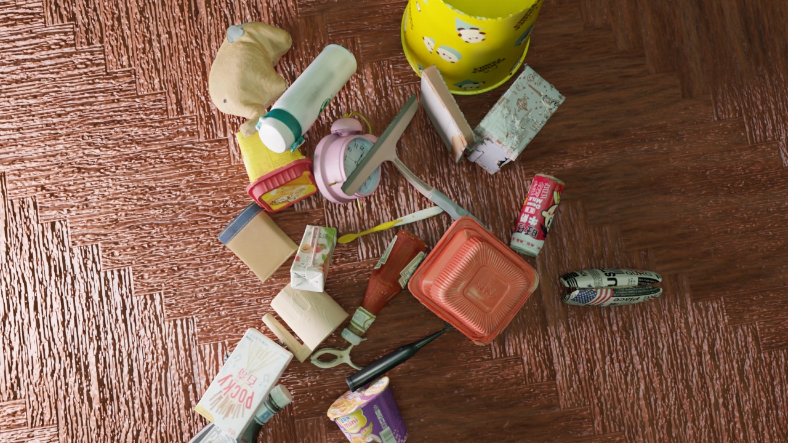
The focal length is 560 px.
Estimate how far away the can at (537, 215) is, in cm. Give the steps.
Opposite edges: (550, 176), (521, 253)
Physical size ≈ 14.0 cm
Apparent size = √((550 - 521)² + (253 - 176)²) = 82 px
Depth = focal length · physical size / apparent size = 560 · 14.0 / 82 = 95.6 cm
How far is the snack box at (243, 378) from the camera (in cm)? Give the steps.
Opposite edges: (273, 341), (215, 428)
Physical size ≈ 17.0 cm
Apparent size = √((273 - 215)² + (428 - 341)²) = 105 px
Depth = focal length · physical size / apparent size = 560 · 17.0 / 105 = 90.7 cm
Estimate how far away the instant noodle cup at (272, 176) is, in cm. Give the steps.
Opposite edges: (247, 188), (317, 188)
Physical size ≈ 11.8 cm
Apparent size = 317 - 247 = 70 px
Depth = focal length · physical size / apparent size = 560 · 11.8 / 70 = 94.4 cm
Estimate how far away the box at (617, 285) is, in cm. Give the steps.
Opposite edges: (560, 280), (661, 280)
Physical size ≈ 16.8 cm
Apparent size = 661 - 560 = 101 px
Depth = focal length · physical size / apparent size = 560 · 16.8 / 101 = 93.1 cm
